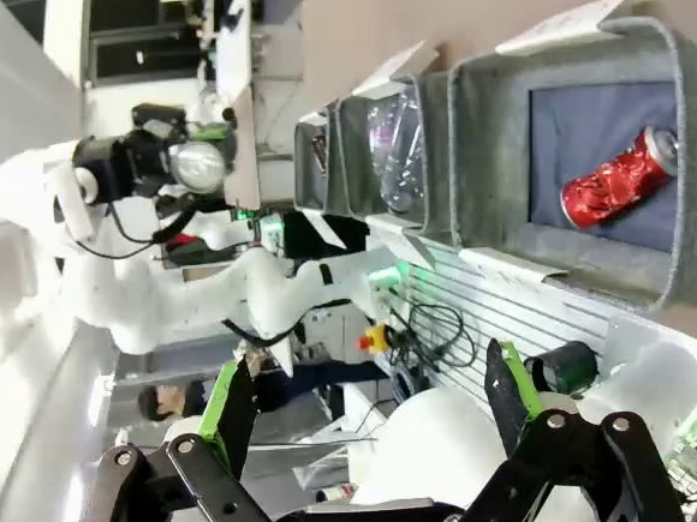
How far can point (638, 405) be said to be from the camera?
365 millimetres

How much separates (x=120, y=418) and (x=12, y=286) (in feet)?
6.542

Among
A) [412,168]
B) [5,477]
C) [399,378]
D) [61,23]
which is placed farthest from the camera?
[61,23]

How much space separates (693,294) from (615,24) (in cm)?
22.5

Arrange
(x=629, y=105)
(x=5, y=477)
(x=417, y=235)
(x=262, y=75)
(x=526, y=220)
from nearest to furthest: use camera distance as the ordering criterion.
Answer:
(x=629, y=105) < (x=526, y=220) < (x=417, y=235) < (x=5, y=477) < (x=262, y=75)

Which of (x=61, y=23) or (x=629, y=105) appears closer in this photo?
(x=629, y=105)

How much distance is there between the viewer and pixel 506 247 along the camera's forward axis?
1.675 feet

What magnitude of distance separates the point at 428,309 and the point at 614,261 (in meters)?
0.660

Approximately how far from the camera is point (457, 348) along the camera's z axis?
94.1cm

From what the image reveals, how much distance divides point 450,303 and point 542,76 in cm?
59.3

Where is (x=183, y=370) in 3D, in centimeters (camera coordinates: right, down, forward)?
(-199.0, 131.8, 492.6)

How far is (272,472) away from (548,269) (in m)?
3.524

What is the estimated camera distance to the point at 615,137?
1.215 feet

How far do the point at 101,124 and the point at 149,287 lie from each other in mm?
4715

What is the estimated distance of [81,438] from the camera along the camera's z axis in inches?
122.04

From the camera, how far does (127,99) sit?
4507mm

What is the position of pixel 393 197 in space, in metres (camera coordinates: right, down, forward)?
(0.076, -0.107, 0.731)

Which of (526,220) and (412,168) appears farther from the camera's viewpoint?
(412,168)

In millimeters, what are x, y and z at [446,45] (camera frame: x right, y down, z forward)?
(149, -329, 601)

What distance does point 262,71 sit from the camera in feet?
8.798

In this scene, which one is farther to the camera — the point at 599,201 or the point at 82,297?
the point at 82,297

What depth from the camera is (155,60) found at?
442.1cm

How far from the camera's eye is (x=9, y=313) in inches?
91.26
